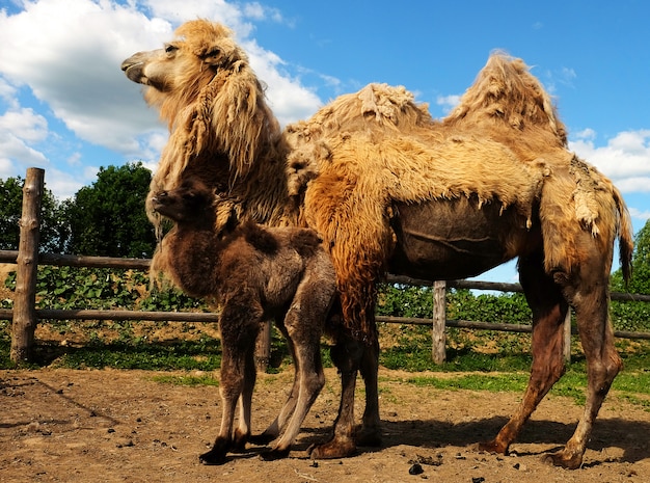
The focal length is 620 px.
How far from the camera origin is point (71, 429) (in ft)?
16.6

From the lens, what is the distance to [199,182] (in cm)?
452

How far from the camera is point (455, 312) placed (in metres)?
14.9

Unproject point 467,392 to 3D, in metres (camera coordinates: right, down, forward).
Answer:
(1.95, 2.06, 8.42)

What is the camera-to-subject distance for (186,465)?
161 inches

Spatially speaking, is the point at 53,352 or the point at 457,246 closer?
the point at 457,246

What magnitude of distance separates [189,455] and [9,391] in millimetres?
3374

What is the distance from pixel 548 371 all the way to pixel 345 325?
1.99 metres

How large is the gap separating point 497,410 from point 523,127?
11.2 ft

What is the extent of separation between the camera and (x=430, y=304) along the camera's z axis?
13.8 m

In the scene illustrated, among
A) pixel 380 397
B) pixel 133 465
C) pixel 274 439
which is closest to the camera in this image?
pixel 133 465

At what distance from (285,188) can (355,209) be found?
62cm

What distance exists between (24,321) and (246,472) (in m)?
5.93

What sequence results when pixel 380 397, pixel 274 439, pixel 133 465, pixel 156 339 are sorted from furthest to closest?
pixel 156 339
pixel 380 397
pixel 274 439
pixel 133 465

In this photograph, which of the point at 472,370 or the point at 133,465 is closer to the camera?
the point at 133,465

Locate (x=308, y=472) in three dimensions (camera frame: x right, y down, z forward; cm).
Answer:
(-10, 148, 396)

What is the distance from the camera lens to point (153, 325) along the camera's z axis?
1091 cm

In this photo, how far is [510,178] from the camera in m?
4.75

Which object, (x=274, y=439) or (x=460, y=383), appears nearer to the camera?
(x=274, y=439)

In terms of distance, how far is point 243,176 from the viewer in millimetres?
4641

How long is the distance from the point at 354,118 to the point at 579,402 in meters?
5.04

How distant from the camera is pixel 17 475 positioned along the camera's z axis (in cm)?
380

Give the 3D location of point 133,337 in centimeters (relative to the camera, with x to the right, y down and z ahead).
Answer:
(-323, 161, 1040)
